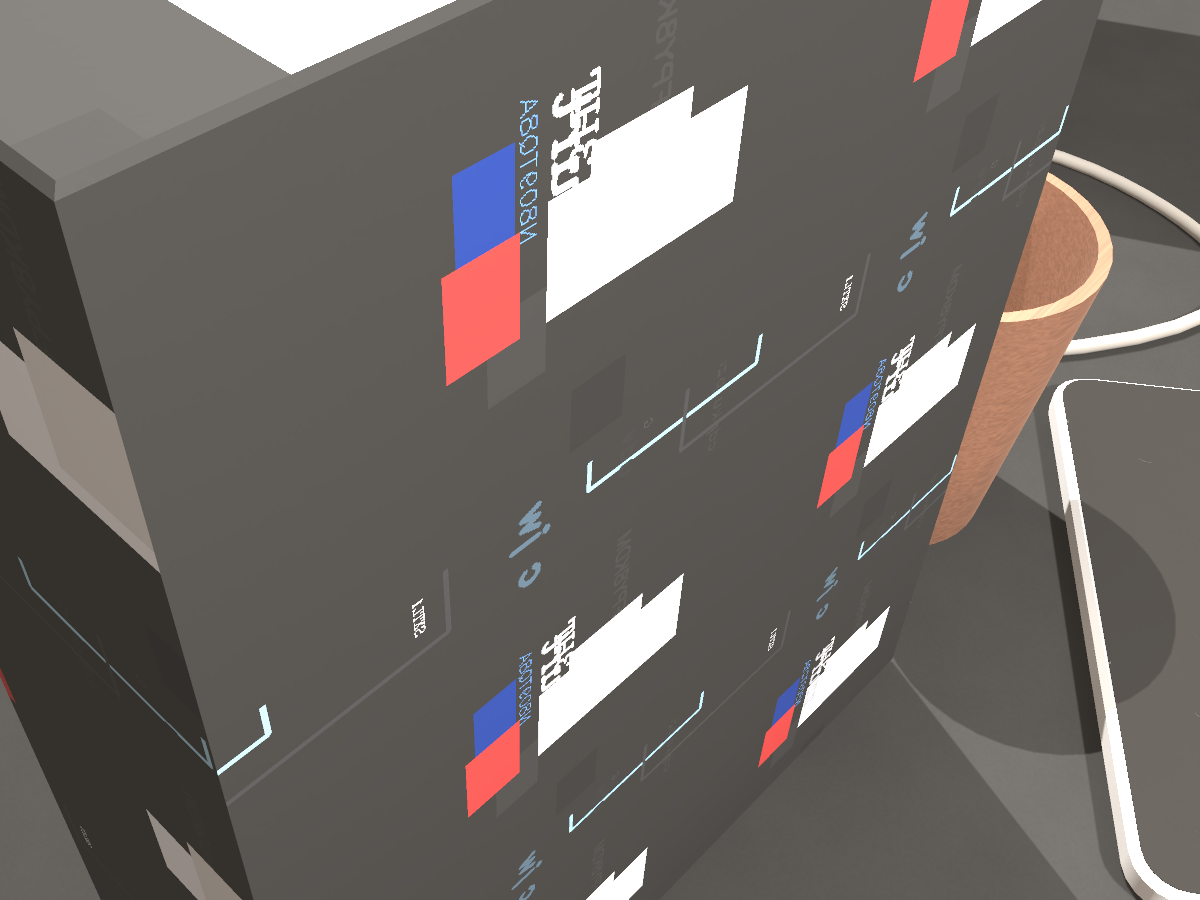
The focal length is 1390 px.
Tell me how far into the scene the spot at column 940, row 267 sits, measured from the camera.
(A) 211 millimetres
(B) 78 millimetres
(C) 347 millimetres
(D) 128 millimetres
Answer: A
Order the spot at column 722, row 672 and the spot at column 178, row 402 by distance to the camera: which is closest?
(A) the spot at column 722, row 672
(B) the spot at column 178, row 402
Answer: B
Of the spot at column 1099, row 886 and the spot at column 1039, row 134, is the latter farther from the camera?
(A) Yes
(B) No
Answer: B
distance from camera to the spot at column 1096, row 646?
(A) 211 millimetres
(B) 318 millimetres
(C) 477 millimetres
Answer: B
